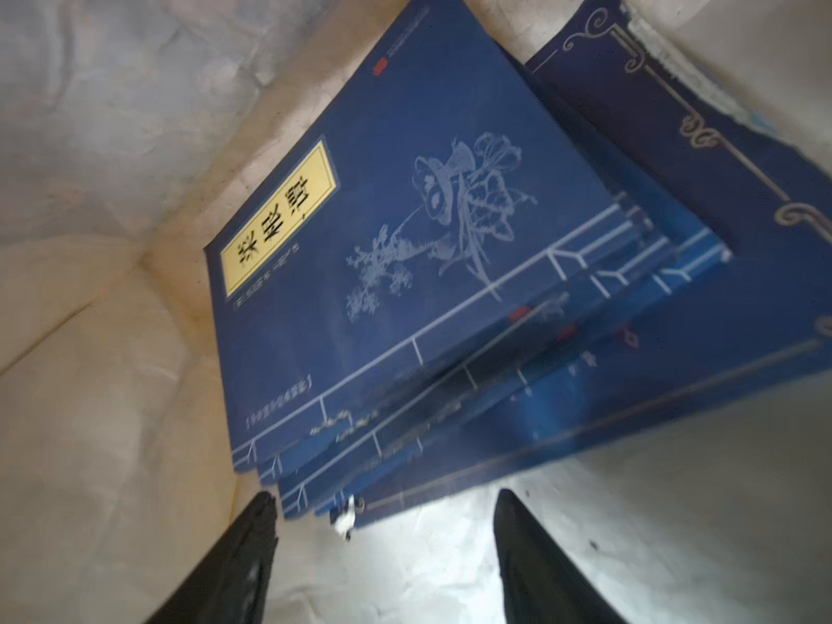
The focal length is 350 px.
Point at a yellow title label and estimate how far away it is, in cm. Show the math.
Location: (309, 185)
Edges: (224, 280), (329, 162)
Size in pixels = √((329 − 224)² + (280 − 162)²) = 158 px
Actual size ≈ 8.5 cm
Depth = focal length × actual size / size in pixels = 350 × 8.5 / 158 = 18.8 cm
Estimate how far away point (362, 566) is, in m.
0.172
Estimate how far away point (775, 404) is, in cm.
10.4
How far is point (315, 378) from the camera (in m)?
0.147
